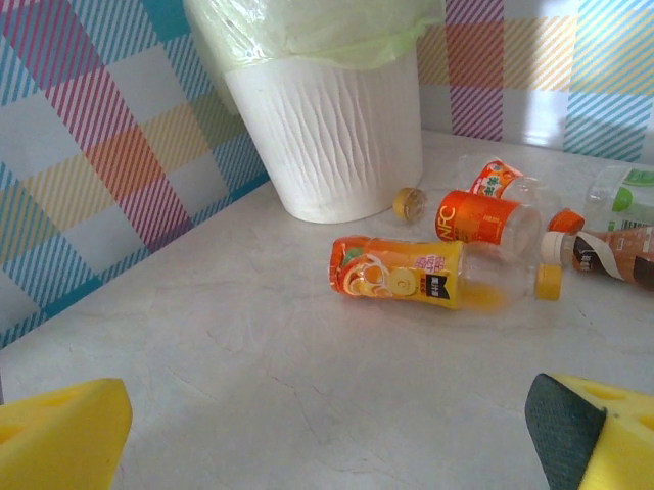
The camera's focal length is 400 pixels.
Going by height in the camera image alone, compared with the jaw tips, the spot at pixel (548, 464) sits lower.
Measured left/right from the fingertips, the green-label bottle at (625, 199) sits 28 centimeters to the right.
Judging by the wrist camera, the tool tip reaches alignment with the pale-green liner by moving up.
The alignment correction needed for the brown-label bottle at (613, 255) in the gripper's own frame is 24 centimeters to the right and 8 centimeters down.
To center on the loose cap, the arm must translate right.
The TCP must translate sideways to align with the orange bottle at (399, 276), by 7 centimeters to the right.
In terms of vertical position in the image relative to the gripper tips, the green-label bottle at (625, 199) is further up.
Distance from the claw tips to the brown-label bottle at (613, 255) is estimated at 35 centimeters.
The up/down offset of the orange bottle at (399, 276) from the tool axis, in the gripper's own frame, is 11 centimeters down.
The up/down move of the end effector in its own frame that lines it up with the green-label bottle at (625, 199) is 5 centimeters down.
